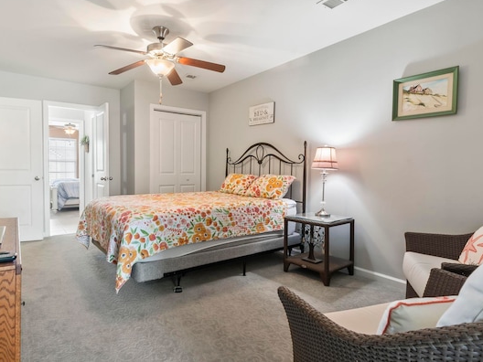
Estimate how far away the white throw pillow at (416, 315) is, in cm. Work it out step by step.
Edges: (377, 333), (455, 296)
Real span ≈ 25.0 cm
Span in pixels = √((455 - 377)² + (333 - 296)²) = 86 px
Focal length ≈ 290 px
Distance from the camera = focal length · real span / span in pixels = 290 · 25.0 / 86 = 84.3 cm
